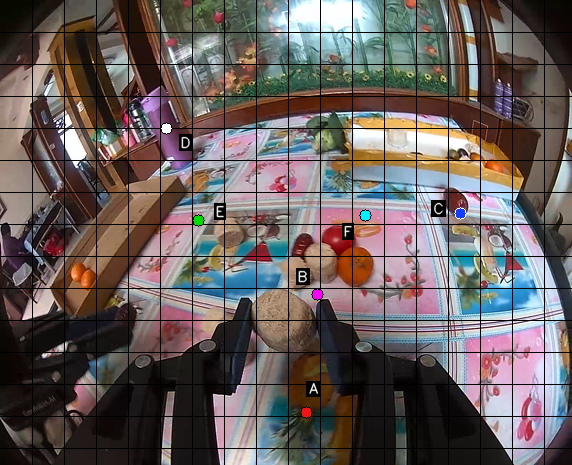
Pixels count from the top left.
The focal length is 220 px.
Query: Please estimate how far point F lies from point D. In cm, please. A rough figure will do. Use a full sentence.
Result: The distance separating point F and point D is roughly 48 centimetres.
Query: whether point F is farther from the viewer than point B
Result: yes
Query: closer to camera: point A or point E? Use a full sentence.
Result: For point A versus point E, closer to the camera is point A.
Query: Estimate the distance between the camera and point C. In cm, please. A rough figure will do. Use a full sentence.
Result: The camera sees point C at a depth of 19 centimetres.
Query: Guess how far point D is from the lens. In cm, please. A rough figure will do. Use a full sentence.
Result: The scene depth at point D is 42 centimetres.
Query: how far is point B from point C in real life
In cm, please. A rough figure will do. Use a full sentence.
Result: A straight line from point C to point B would be 19 centimetres long.
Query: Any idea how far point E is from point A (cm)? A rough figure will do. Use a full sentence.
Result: A straight line from point E to point A would be 27 centimetres long.
